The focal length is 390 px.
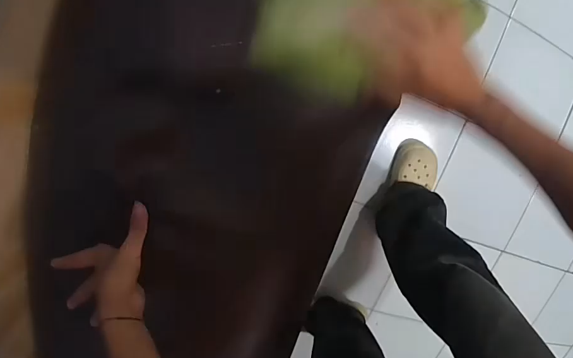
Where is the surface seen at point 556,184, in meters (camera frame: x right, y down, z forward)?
(0.233, 0.005, 0.279)

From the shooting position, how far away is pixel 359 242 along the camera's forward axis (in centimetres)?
100.4

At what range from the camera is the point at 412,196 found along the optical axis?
864mm

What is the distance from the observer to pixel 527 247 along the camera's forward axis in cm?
100.0

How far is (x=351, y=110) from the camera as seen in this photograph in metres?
0.38

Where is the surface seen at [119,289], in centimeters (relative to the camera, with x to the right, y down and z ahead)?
(-17.4, 11.0, 35.9)

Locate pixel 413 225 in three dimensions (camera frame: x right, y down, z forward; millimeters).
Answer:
(281, 105, 829)

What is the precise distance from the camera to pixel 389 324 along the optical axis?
1.09m

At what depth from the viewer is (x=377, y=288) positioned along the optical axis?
104.8cm

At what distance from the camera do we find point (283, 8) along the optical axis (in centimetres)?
29.8

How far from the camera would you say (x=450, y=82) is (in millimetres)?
338

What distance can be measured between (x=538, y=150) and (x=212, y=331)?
50.1 centimetres

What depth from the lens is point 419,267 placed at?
74.6 centimetres
